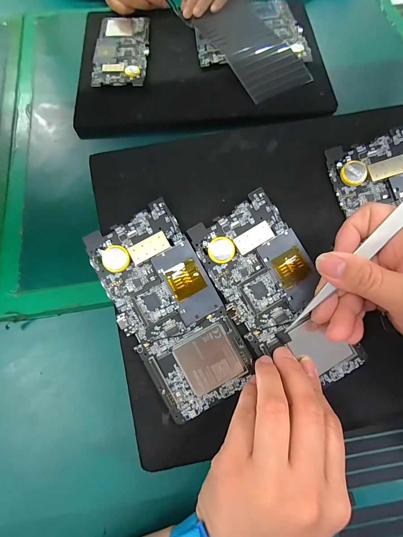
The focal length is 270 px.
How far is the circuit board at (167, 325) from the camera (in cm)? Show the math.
Edges: (120, 225), (219, 401)
Actual size: about 15.3 cm
Size in pixels = sqrt((219 - 120)^2 + (401 - 225)^2) = 202 px
Distance from the camera = focal length * actual size / size in pixels = 270 * 15.3 / 202 = 20.5 cm
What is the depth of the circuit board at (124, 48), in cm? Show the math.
Edges: (119, 17), (119, 86)
Actual size: about 9.8 cm
Size in pixels = 86 - 17 = 69 px
Distance from the camera = focal length * actual size / size in pixels = 270 * 9.8 / 69 = 38.3 cm
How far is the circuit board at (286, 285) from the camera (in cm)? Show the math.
Edges: (235, 206), (337, 380)
Actual size: about 15.9 cm
Size in pixels = sqrt((337 - 235)^2 + (380 - 206)^2) = 202 px
Distance from the camera = focal length * actual size / size in pixels = 270 * 15.9 / 202 = 21.3 cm
